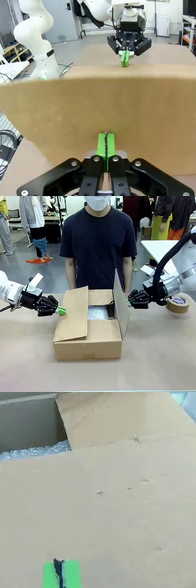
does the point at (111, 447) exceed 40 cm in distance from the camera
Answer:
no
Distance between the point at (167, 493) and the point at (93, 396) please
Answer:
roughly 16.5 cm
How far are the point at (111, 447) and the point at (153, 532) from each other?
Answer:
roughly 7.6 cm
